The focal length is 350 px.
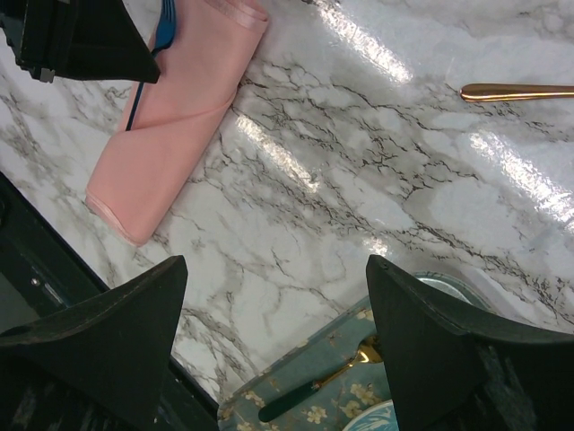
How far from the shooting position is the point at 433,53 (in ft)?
0.770

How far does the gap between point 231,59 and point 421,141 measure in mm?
153

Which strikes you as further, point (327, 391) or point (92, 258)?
point (92, 258)

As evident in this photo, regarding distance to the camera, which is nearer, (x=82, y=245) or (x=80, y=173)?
(x=80, y=173)

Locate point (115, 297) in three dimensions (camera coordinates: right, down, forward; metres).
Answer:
(-0.049, 0.023, 0.098)

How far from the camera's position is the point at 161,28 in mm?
275

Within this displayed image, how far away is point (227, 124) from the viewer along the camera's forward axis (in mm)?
307

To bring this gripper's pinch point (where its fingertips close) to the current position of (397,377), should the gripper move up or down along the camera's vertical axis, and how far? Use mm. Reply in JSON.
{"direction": "down", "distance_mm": 30}

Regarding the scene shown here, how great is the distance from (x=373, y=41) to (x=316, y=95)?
0.180ft

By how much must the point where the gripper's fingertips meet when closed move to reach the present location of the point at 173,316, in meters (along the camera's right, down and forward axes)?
(-0.037, 0.018, -0.017)

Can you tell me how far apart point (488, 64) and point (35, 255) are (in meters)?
0.538

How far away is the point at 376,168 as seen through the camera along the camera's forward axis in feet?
0.879

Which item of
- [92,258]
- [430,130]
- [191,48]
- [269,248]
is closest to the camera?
[430,130]

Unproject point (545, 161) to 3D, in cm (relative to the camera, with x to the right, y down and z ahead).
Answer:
(16.6, -3.6, 22.6)

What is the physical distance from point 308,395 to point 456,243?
0.194m

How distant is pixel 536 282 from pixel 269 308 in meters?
0.218

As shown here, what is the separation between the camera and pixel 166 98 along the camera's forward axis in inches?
11.95

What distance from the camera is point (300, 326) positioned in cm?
32.9

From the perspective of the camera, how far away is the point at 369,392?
0.310 metres

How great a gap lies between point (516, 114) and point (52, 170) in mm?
462

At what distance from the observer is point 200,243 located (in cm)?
35.0

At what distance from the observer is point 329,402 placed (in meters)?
0.330

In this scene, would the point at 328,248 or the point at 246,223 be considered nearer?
the point at 328,248

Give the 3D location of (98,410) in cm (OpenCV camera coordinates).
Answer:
(-4.4, 4.5, 8.1)

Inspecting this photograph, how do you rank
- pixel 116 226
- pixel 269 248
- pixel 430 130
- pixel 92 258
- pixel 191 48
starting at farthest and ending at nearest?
1. pixel 92 258
2. pixel 116 226
3. pixel 269 248
4. pixel 191 48
5. pixel 430 130

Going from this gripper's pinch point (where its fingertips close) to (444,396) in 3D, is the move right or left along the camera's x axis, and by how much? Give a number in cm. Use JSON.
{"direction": "right", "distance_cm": 4.0}

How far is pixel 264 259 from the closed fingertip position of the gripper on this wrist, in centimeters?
17.9
